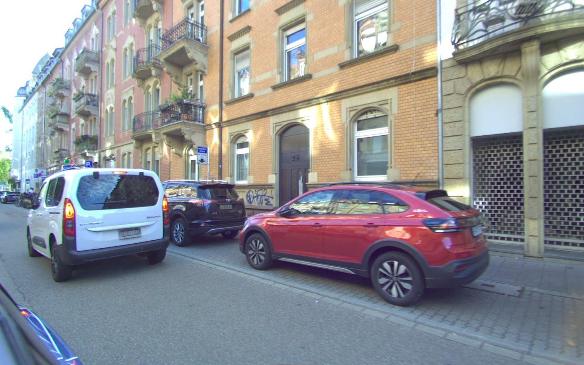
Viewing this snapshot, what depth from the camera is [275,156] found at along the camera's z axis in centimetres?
1078

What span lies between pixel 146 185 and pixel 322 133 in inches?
215

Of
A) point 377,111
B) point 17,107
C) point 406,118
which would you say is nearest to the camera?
point 406,118

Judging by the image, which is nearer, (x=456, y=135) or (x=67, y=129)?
(x=456, y=135)

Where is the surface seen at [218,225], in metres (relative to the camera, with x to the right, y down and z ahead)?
(-1.71, 1.07, 7.54)

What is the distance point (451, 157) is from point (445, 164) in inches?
7.9

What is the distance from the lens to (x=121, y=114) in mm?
21117

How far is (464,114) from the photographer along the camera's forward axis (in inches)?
266

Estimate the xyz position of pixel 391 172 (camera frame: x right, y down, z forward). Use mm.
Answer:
(2704, -214, 7847)

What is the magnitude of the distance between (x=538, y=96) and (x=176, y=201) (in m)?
7.24

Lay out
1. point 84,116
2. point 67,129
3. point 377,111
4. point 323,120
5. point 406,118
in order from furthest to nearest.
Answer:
point 67,129
point 84,116
point 323,120
point 377,111
point 406,118

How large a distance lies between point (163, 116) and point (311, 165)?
34.9 feet

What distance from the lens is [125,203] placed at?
514cm

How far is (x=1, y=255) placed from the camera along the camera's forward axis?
7.09 m

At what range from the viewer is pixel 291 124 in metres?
10.3

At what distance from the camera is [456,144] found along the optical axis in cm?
677

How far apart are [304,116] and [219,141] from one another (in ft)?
15.3

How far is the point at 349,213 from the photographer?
426cm

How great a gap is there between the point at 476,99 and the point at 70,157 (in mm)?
34815

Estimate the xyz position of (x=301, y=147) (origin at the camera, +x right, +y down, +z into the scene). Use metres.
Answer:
(0.54, -1.29, 11.91)

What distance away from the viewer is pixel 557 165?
6.19 metres

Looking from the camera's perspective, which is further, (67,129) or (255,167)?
(67,129)
